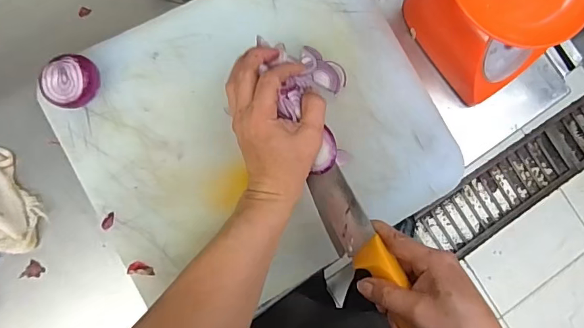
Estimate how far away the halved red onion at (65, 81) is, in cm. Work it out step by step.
Edges: (38, 81), (100, 81)
Physical size ≈ 6.6 cm
Size in the image = 100 - 38 = 62 px
Focal length ≈ 450 px
Distance from the camera = focal length * physical size / size in the image = 450 * 6.6 / 62 = 47.9 cm
